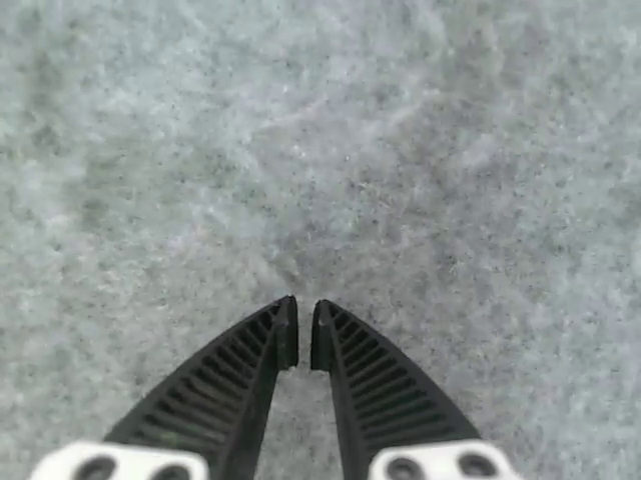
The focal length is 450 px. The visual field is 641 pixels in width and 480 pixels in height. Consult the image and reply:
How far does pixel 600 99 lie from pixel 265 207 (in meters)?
0.113

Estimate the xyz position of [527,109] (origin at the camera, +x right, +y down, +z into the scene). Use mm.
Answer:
(67, -40, 145)

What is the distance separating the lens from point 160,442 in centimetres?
7.7

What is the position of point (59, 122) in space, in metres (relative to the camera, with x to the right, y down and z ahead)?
(-0.073, -0.032, 0.130)

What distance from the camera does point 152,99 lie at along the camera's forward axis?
0.133m

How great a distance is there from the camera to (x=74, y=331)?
129 mm

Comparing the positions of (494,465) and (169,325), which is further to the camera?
(169,325)

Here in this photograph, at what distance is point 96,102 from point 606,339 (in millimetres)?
172

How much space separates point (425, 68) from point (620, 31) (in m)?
0.068

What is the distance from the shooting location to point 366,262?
13.8cm

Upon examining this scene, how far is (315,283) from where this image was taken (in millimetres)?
136

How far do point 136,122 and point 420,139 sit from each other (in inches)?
3.34

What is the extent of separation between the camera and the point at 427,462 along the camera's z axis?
0.073 meters

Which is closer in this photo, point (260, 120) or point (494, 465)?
point (494, 465)

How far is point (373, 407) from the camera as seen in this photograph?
0.089 metres

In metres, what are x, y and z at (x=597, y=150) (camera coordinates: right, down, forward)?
(0.091, -0.027, 0.147)

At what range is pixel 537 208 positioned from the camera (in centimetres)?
14.4

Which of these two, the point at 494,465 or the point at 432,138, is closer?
the point at 494,465

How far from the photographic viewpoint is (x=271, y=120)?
0.136m

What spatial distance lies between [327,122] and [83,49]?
73mm

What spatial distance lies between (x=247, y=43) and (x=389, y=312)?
0.092m
